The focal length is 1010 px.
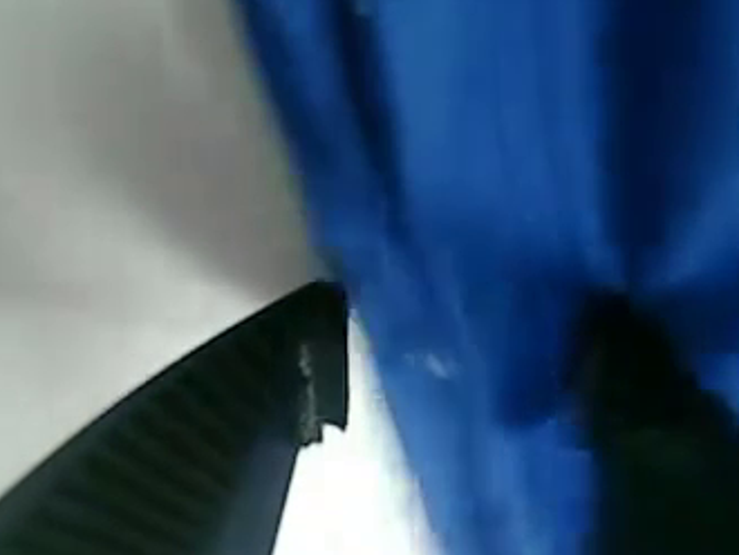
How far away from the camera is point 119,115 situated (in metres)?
0.114

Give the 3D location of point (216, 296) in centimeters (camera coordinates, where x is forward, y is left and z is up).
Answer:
(12.9, 1.9, -0.2)

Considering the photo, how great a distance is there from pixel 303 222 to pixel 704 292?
5.1 centimetres

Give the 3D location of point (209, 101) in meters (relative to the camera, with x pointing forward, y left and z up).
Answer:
(0.113, 0.018, 0.020)

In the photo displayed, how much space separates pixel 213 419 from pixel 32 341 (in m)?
0.038

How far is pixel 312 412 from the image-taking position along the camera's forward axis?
12.6 cm

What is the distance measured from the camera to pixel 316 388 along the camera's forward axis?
125 millimetres

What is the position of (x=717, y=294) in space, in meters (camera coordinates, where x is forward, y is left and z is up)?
(0.127, -0.044, -0.002)

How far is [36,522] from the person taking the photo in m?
0.092

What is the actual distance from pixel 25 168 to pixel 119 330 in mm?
25

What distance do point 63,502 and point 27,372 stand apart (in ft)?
0.146

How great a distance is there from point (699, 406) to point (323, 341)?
4.4 centimetres

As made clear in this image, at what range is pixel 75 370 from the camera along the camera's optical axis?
0.135 m

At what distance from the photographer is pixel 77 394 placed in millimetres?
137

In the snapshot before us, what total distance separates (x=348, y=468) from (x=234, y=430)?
0.048 meters

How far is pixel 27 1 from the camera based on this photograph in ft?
0.352

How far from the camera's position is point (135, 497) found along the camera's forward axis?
9.6 cm

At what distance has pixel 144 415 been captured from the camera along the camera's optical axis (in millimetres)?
106
